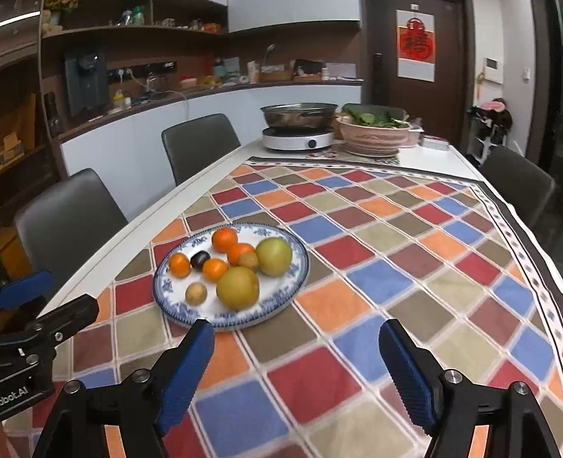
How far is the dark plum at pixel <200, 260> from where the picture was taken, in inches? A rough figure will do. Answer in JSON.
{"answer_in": 14}
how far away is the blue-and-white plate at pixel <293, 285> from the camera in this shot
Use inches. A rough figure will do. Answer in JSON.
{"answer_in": 12}
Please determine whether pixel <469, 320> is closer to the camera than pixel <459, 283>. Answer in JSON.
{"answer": true}
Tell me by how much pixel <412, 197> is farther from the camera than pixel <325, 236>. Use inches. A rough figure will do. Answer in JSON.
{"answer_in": 4}
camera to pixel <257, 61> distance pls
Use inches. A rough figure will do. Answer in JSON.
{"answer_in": 78}
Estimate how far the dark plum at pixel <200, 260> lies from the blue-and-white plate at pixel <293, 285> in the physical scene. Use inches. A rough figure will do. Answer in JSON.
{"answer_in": 5}
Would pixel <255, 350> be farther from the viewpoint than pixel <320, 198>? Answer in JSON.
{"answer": false}
